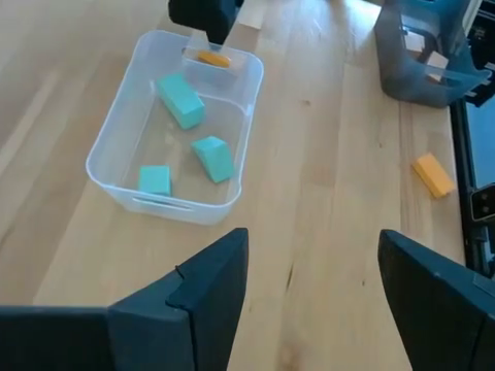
When the orange block at (428, 168) and the white plastic tub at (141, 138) are compared by distance to the fingertips, the closer is the white plastic tub.
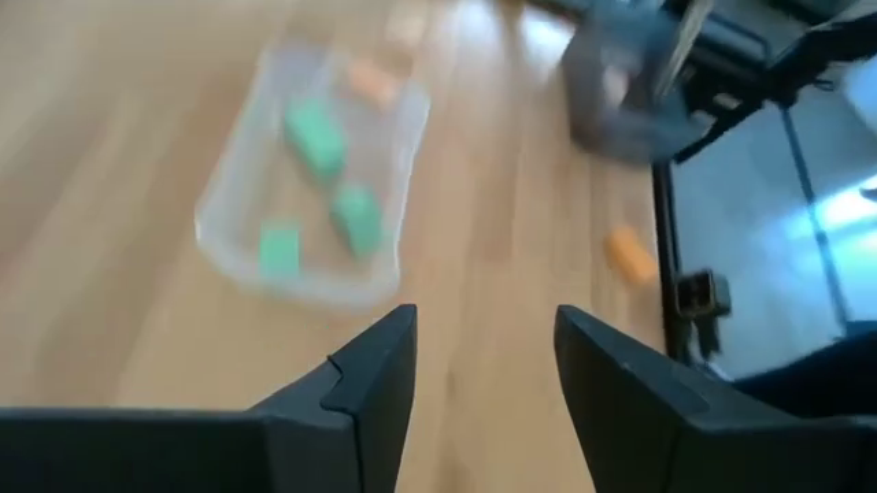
When the teal block at (315, 134) and the orange block at (628, 254) are compared by distance to the fingertips, the closer is the teal block.
